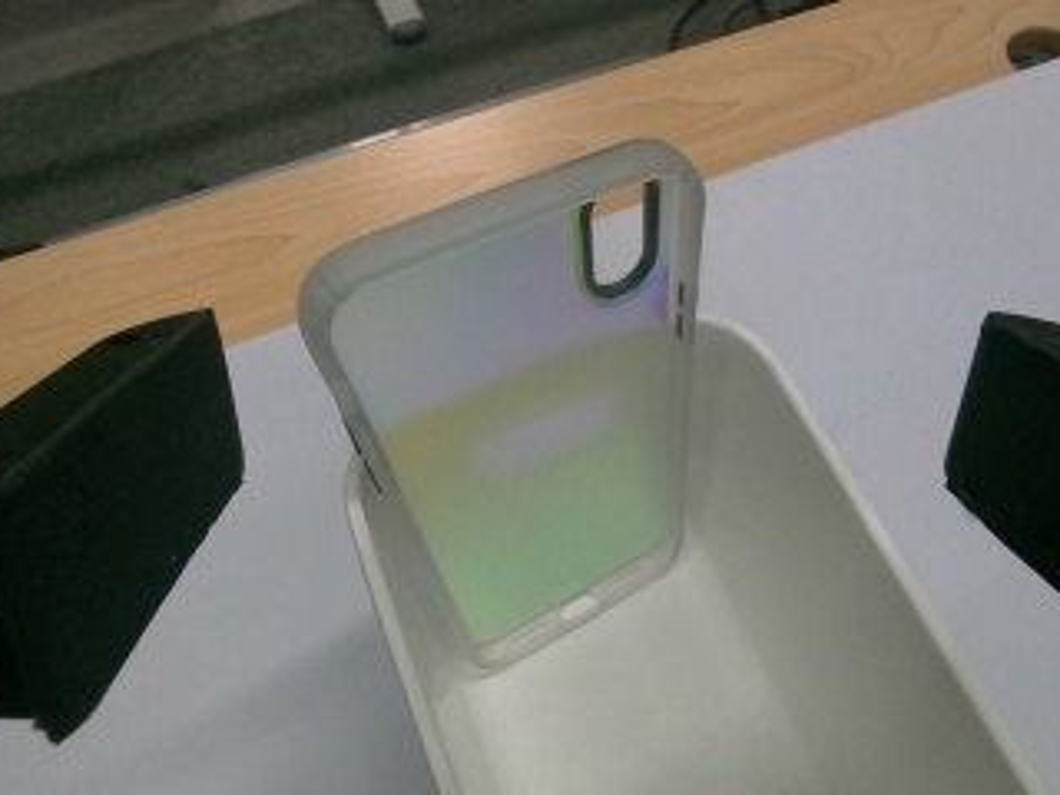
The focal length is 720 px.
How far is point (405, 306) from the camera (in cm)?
11.8
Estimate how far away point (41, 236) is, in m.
1.102
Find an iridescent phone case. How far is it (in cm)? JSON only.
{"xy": [501, 356], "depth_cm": 14.3}
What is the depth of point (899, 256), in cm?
29.1
